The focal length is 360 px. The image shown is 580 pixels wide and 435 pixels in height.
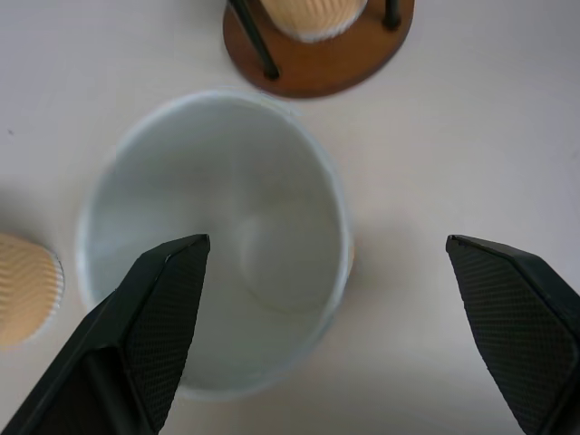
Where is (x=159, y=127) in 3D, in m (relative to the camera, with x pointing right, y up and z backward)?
(-0.037, 0.026, -0.102)

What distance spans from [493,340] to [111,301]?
0.08 meters

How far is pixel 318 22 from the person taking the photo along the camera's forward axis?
0.19 m

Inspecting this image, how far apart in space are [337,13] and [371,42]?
2.3cm

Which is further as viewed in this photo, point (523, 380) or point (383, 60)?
point (383, 60)

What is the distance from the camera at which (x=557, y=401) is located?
0.06 meters

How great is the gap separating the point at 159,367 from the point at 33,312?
17.5cm

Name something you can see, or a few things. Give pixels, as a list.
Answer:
- wire cup holder (320, 53)

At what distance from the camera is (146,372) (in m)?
0.06

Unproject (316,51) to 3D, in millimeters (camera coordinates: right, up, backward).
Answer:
(15, 93, -198)

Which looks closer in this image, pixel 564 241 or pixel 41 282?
pixel 564 241

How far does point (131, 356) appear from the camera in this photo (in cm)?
6.0

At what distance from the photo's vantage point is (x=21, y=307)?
0.613ft

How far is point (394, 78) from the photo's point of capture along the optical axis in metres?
0.19

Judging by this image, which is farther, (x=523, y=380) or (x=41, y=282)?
(x=41, y=282)

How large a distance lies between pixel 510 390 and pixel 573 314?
0.02m

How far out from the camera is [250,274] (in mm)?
172

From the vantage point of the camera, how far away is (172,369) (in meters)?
0.07
